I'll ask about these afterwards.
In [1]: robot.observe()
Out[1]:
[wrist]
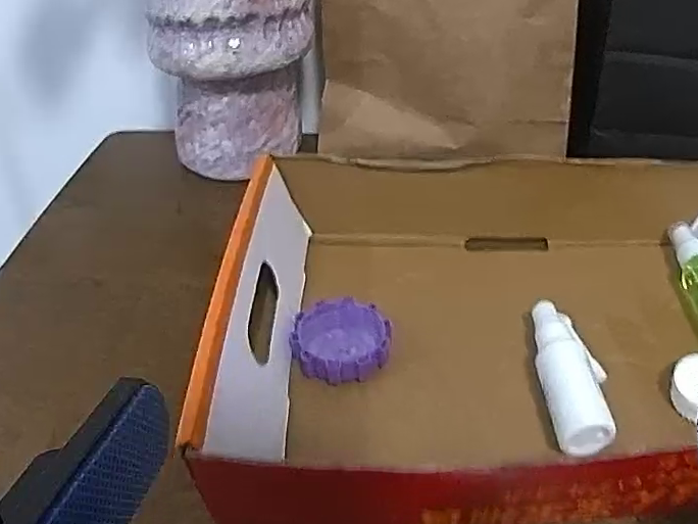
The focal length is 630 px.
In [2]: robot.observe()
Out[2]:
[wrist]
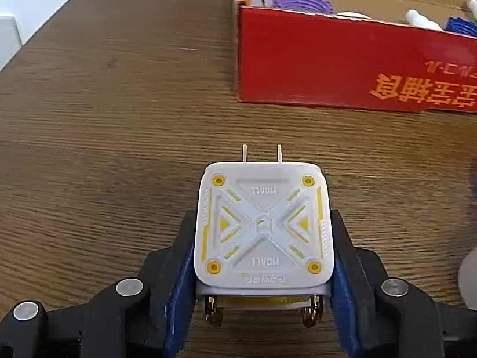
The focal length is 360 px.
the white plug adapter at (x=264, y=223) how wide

approximately 1.5 inches

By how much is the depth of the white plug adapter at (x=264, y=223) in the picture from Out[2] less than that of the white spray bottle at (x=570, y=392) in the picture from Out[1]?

7.6 inches

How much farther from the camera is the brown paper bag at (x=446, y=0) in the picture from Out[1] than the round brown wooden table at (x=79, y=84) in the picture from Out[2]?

8.7 inches

